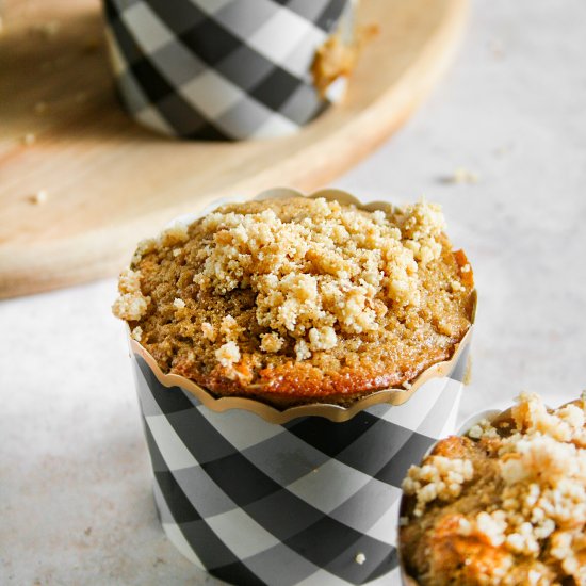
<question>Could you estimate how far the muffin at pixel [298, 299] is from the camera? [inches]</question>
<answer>Looks like 10.5 in.</answer>
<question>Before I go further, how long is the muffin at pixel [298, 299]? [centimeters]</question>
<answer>Roughly 7.1 cm.</answer>
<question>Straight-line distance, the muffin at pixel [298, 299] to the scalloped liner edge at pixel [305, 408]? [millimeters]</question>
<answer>Roughly 21 mm.</answer>
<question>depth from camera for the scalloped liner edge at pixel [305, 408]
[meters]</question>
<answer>That's 0.258 m.</answer>
